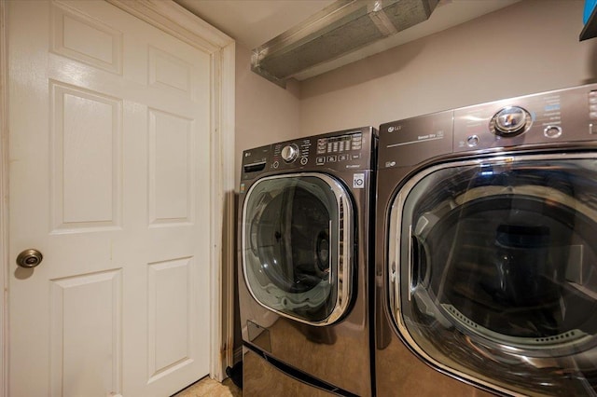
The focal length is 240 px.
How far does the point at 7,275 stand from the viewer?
886mm

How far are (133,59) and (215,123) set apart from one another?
0.48m

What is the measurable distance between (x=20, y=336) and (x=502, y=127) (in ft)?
5.85

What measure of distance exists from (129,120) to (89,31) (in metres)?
0.39

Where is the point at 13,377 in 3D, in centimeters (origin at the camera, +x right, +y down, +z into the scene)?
(-106, 67, 90)

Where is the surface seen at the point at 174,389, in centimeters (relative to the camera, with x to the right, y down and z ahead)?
(-69, 106, 133)

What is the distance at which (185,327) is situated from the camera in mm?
1387

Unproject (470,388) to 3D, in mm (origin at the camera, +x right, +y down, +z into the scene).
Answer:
(494, 545, 688)

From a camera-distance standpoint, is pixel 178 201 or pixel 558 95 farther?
pixel 178 201

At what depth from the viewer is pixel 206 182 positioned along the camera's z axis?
4.84ft

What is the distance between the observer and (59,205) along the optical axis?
0.99 m

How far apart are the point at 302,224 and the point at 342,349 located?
524 mm

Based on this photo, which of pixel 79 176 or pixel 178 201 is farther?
pixel 178 201

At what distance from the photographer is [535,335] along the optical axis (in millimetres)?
667

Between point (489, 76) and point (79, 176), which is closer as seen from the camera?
point (79, 176)

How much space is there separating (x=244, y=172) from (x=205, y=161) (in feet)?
1.08

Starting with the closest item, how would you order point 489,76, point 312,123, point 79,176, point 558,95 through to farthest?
1. point 558,95
2. point 79,176
3. point 489,76
4. point 312,123

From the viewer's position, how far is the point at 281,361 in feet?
3.62

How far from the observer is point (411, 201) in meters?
0.78

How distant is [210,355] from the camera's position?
147 centimetres

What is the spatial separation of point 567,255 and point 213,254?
1523mm

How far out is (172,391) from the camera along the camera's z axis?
133 centimetres

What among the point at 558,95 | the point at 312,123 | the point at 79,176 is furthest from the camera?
the point at 312,123
